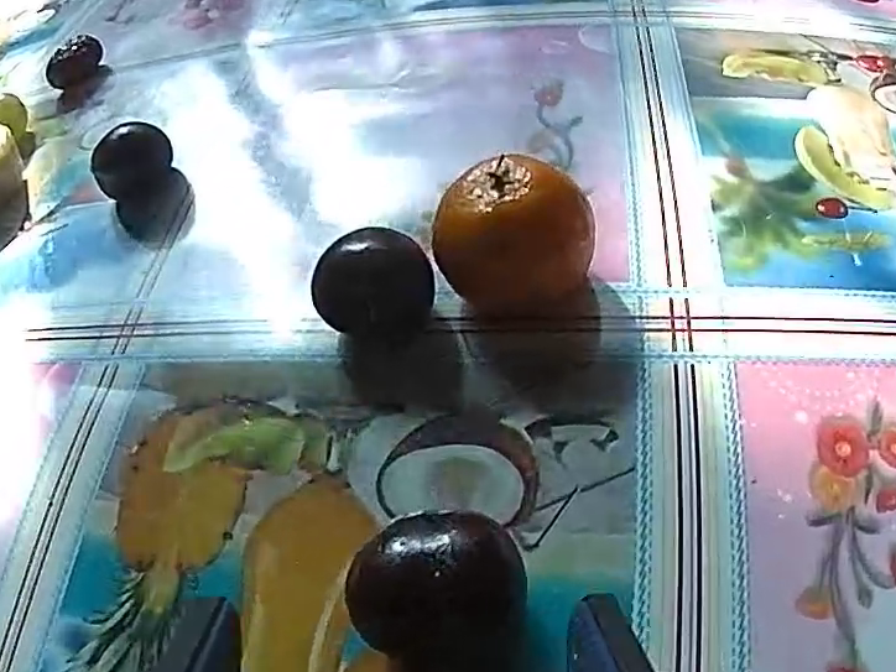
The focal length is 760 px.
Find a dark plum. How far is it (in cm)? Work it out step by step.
Position in the image: (437, 592)
Endpoints: (345, 589), (526, 589)
Apparent span = 526 - 345 = 181 px
True span ≈ 3.1 cm
Depth = focal length × true span / apparent span = 760 × 3.1 / 181 = 13.0 cm
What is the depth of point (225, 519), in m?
0.164
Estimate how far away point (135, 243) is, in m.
0.225
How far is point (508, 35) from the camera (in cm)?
25.0
